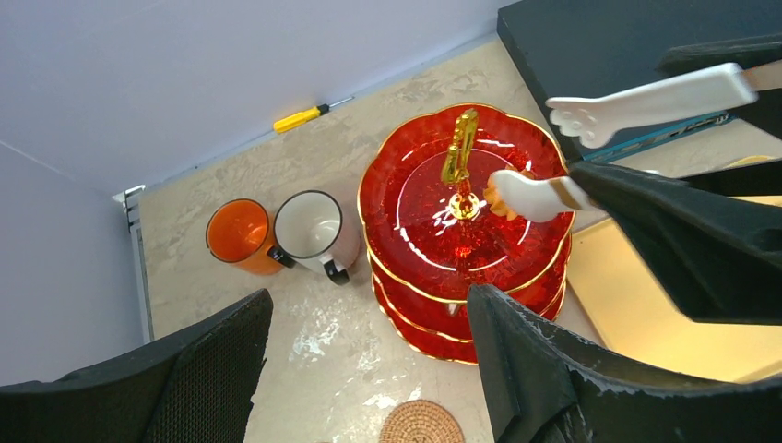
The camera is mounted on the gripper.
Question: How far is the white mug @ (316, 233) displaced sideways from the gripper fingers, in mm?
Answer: 100 mm to the left

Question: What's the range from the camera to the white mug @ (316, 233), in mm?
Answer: approximately 533 mm

